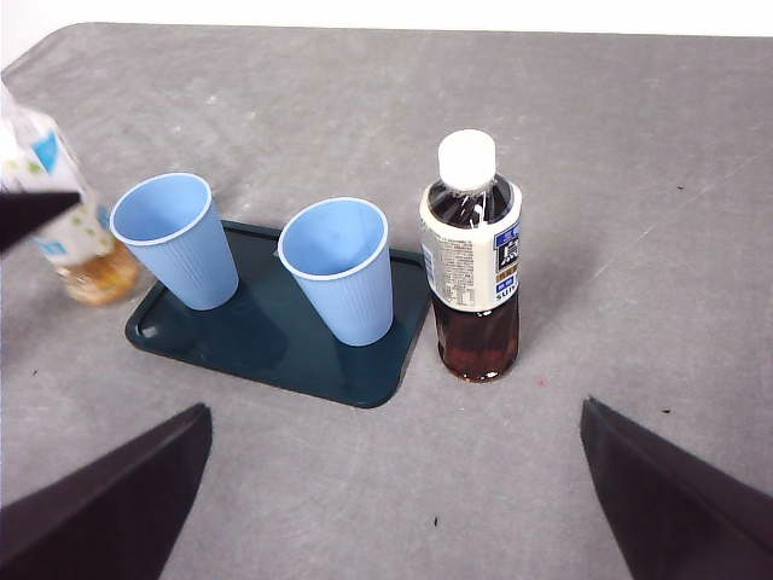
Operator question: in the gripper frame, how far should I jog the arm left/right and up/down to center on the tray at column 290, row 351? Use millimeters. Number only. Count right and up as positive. (-91, -148)
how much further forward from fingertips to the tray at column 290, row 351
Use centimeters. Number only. 31.3
